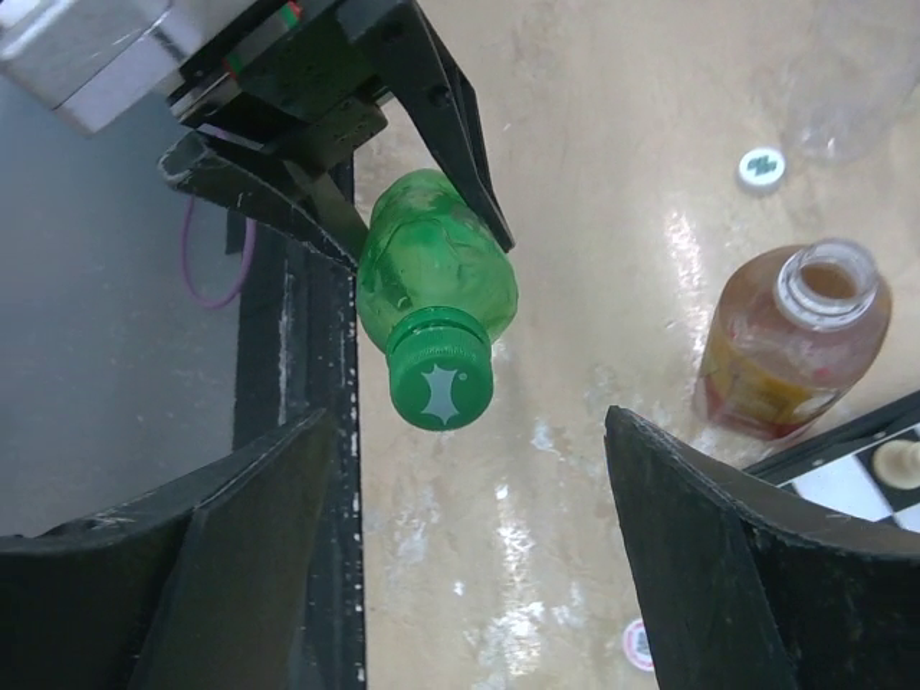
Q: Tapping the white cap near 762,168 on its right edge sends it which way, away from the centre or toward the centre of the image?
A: Toward the centre
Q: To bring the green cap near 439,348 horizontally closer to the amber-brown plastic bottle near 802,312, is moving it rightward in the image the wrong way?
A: No
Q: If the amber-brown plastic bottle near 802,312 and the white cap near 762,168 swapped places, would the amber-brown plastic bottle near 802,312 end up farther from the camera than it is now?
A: Yes
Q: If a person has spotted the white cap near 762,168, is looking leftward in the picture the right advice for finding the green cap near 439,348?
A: Yes
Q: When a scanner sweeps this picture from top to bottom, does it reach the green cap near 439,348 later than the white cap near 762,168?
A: Yes
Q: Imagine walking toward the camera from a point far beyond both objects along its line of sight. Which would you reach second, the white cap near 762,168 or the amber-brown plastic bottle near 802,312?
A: The amber-brown plastic bottle
